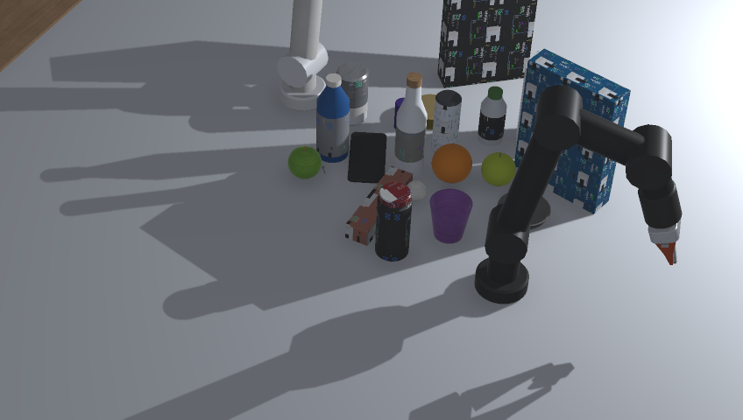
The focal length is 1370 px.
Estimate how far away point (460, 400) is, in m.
2.340
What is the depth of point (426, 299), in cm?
251.4
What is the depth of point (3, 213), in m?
2.648
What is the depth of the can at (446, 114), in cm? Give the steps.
True size ≈ 11.4 cm
Opposite edges: (444, 144), (449, 90)
Size in the image = √((449 - 444)² + (144 - 90)²) = 54 px
Depth = focal length × true size / size in the image = 1370 × 11.4 / 54 = 289.2 cm
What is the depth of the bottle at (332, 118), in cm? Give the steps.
True size ≈ 6.4 cm
Opposite edges: (316, 118), (349, 118)
Size in the image = 349 - 316 = 33 px
Depth = focal length × true size / size in the image = 1370 × 6.4 / 33 = 265.7 cm
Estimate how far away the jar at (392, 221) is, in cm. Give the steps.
True size ≈ 6.4 cm
Opposite edges: (375, 220), (410, 223)
Size in the image = √((410 - 375)² + (223 - 220)²) = 35 px
Depth = focal length × true size / size in the image = 1370 × 6.4 / 35 = 250.5 cm
